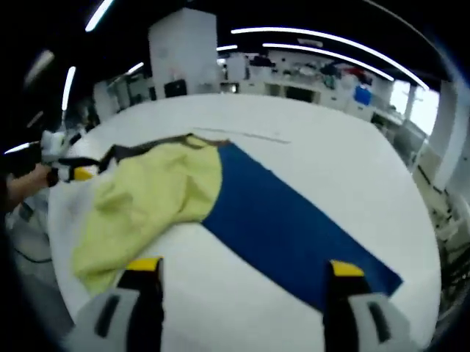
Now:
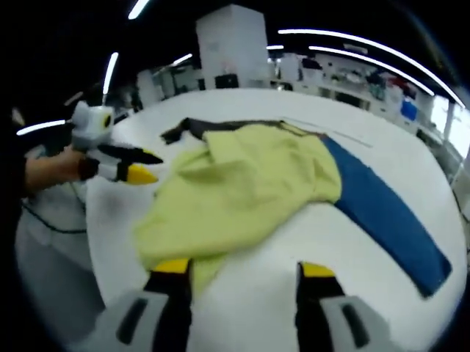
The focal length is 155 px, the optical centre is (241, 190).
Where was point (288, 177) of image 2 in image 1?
[163, 200]
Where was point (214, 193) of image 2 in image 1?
[112, 222]
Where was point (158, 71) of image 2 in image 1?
[113, 82]
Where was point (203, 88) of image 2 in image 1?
[154, 97]
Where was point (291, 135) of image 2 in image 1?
[189, 149]
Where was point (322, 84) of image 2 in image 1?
[271, 80]
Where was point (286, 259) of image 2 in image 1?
hidden
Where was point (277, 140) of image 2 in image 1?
[171, 159]
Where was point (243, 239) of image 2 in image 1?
[121, 258]
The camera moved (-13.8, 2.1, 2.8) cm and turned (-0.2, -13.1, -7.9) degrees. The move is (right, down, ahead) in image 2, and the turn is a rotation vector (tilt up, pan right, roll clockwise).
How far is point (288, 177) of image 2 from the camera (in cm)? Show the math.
Match in image 1: (163, 200)
Lens distortion: too large to triangulate
Depth ~ 21.5 cm
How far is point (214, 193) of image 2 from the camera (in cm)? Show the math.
Match in image 1: (112, 222)
Lens distortion: too large to triangulate
Depth ~ 20.9 cm
